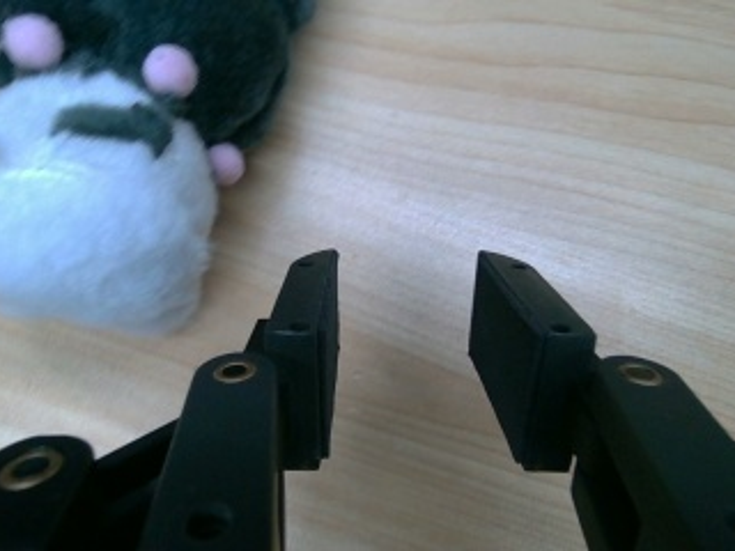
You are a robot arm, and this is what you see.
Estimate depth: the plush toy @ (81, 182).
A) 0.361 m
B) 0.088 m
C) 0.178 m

B) 0.088 m

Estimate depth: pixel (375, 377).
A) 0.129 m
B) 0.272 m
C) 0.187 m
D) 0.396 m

A) 0.129 m

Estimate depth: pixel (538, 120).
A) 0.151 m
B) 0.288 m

A) 0.151 m

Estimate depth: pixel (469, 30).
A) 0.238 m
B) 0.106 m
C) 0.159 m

C) 0.159 m

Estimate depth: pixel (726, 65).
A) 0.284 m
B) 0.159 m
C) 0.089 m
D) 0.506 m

B) 0.159 m

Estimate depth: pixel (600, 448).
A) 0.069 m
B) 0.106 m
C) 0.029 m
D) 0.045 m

A) 0.069 m

